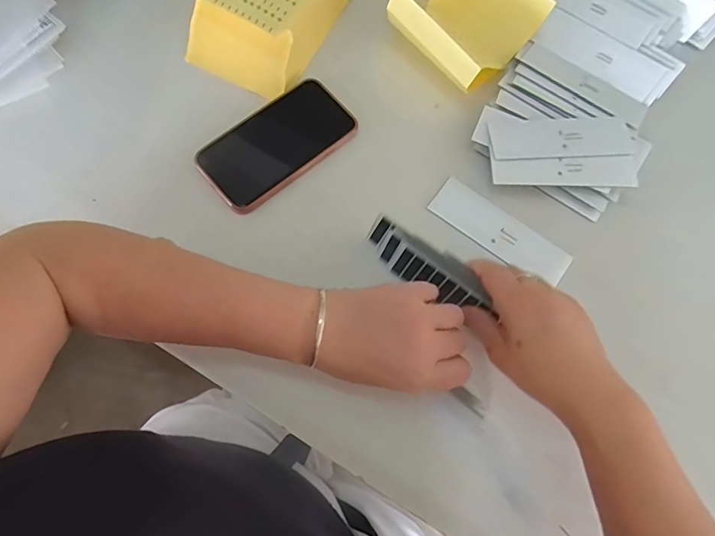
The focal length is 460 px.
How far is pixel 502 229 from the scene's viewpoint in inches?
17.85

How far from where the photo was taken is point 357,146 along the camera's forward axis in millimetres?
449

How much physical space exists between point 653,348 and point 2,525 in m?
0.481

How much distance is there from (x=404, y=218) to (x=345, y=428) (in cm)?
19.8

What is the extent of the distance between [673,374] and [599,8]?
15.18 inches

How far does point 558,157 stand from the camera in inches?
17.99

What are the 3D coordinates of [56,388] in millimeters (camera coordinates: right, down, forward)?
(-682, 274, 984)

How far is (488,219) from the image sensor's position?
0.456 m

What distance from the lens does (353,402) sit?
0.378m

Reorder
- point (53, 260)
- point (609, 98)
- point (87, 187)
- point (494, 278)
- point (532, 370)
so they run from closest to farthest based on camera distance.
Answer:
point (53, 260)
point (532, 370)
point (494, 278)
point (87, 187)
point (609, 98)

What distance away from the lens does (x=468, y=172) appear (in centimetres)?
46.7

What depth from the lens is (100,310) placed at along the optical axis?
288 mm

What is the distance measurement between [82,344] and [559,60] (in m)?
1.060

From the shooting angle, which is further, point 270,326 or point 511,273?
point 511,273

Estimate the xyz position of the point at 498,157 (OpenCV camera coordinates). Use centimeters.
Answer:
(13.2, -10.5, 45.0)

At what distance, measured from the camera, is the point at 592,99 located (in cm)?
49.4

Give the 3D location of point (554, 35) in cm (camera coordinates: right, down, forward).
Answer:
(21.1, -25.1, 52.0)

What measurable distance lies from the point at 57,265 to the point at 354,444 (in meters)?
0.255

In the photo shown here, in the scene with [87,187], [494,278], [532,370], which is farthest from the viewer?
[87,187]

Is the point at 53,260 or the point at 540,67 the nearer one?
the point at 53,260

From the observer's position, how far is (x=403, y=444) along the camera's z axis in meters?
0.370

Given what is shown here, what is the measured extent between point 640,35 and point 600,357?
0.394 meters

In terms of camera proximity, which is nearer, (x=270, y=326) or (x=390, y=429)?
(x=270, y=326)
